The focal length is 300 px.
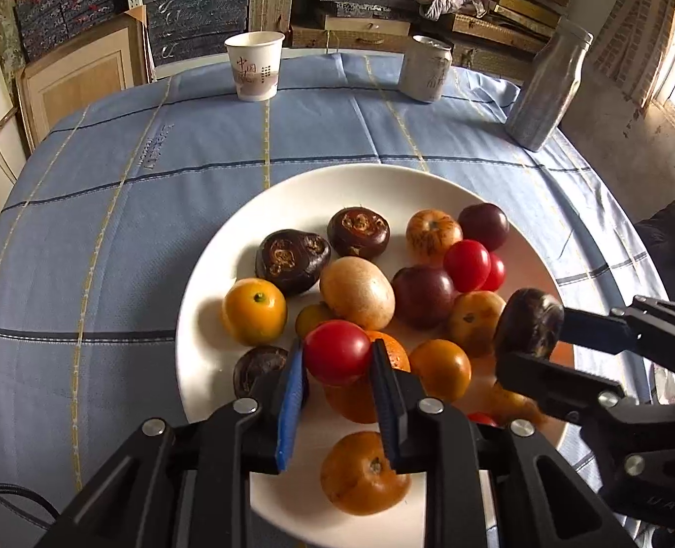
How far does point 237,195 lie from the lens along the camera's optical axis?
0.243m

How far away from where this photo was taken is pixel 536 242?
253 mm

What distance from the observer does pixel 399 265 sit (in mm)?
211

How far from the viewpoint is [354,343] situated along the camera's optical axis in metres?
0.112

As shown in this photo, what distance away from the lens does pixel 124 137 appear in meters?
0.282

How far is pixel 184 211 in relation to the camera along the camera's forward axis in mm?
228

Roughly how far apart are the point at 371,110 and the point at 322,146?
10.6 cm

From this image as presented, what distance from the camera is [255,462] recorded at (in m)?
0.064

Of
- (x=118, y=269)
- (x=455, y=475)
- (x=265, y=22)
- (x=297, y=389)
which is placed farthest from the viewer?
(x=265, y=22)

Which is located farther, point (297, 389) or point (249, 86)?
point (249, 86)

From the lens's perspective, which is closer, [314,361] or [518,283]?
[314,361]

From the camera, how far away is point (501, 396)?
0.472 ft

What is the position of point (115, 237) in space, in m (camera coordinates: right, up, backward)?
(-0.192, 0.032, -0.209)

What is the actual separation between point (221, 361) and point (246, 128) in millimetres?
255

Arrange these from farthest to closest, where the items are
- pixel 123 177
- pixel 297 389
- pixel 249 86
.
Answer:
pixel 249 86 → pixel 123 177 → pixel 297 389

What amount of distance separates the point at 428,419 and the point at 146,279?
0.210 m

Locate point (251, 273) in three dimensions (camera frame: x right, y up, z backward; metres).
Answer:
(-0.054, 0.000, -0.186)

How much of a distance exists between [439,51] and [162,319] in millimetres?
420

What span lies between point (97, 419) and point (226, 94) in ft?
1.300

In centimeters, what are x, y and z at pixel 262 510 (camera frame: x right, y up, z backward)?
(-3.3, -10.7, -10.2)

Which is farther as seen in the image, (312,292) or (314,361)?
(312,292)

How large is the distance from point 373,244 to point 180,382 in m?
0.141

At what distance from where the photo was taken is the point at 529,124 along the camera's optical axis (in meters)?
0.323
